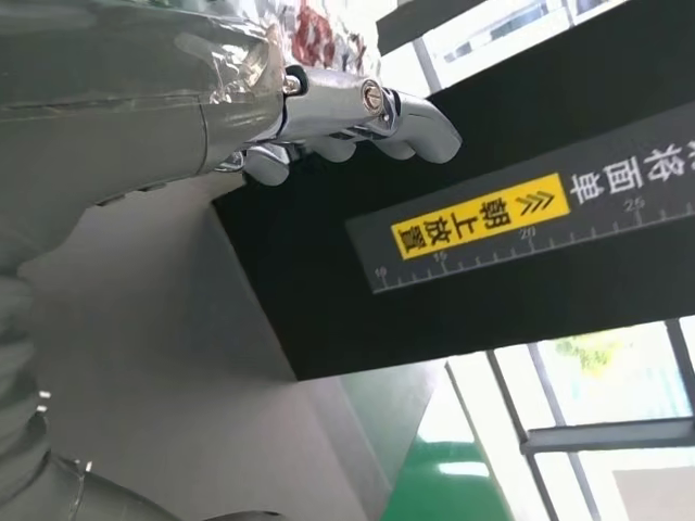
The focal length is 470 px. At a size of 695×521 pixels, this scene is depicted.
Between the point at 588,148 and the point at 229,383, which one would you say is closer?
the point at 588,148

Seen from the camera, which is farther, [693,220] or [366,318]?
[366,318]

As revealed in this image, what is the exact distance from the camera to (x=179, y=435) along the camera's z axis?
0.830 feet

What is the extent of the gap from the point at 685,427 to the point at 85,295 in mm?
2251

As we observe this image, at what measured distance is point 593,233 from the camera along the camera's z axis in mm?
230

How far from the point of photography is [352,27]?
1.475ft

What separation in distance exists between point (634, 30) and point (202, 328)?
0.270 meters

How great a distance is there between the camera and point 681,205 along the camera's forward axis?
210 millimetres

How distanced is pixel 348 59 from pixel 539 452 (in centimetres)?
236.9

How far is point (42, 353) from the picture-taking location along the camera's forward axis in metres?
0.204

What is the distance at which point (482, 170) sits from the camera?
24.3 cm

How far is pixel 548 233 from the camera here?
239 millimetres

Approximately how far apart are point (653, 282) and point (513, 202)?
0.249ft

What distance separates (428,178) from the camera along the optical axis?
256 millimetres

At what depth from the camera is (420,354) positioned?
0.975 feet

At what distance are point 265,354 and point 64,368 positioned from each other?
142 mm

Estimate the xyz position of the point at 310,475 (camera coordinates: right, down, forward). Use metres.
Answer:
(-0.028, 0.158, 0.339)

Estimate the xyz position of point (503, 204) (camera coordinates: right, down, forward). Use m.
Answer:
(0.081, -0.029, 0.244)

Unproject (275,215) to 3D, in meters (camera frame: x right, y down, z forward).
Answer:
(-0.048, -0.030, 0.309)

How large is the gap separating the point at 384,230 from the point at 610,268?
0.392 ft
